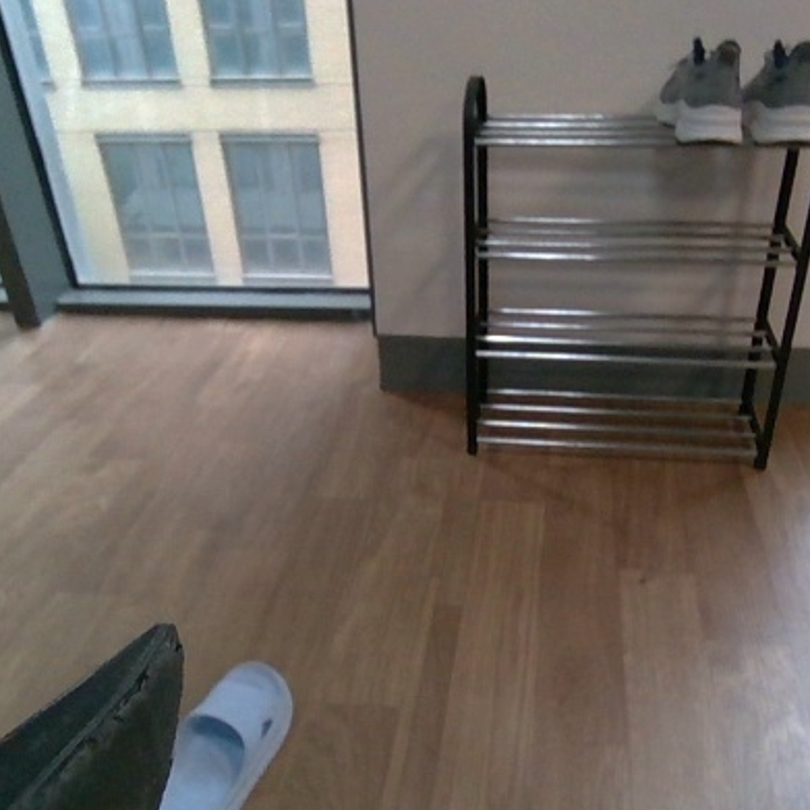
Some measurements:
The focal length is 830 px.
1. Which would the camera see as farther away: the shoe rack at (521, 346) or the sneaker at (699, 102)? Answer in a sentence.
I'd go with the shoe rack.
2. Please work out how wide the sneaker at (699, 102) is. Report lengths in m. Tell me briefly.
Somewhere near 0.11 m.
